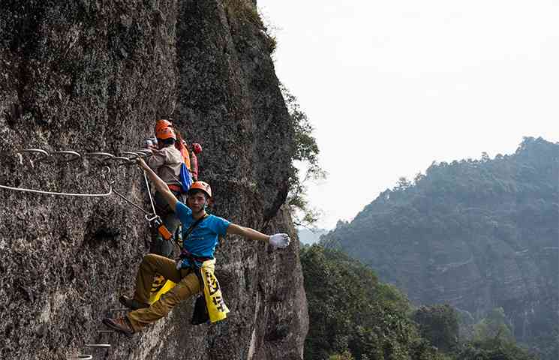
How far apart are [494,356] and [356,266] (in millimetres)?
17563

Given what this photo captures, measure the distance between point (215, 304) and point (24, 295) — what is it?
6.49 ft

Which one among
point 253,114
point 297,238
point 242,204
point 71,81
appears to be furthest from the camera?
point 297,238

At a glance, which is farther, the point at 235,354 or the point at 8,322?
the point at 235,354

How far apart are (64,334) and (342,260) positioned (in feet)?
164

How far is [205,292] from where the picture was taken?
499 cm

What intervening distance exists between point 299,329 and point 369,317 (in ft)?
53.9

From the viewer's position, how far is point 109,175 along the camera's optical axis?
17.0 feet

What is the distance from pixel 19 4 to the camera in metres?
3.65

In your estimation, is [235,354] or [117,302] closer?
[117,302]

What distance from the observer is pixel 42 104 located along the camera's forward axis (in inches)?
155

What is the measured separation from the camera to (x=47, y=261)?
405 cm

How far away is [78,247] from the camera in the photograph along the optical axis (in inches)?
185

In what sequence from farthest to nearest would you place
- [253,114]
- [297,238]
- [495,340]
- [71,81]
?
[495,340] > [297,238] > [253,114] > [71,81]

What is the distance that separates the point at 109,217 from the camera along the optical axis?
5.29 meters

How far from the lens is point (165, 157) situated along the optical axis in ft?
19.6

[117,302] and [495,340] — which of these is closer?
[117,302]

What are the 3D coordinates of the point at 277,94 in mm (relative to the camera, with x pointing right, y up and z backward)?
(-43, 2438, -12398)

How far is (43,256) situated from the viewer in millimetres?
3990

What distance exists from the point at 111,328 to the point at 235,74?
6958mm

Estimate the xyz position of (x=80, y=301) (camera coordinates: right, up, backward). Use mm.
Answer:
(-2180, -1329, -4750)

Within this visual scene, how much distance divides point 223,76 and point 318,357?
2244cm

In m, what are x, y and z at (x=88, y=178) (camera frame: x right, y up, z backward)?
(-2.09, 0.02, -4.74)
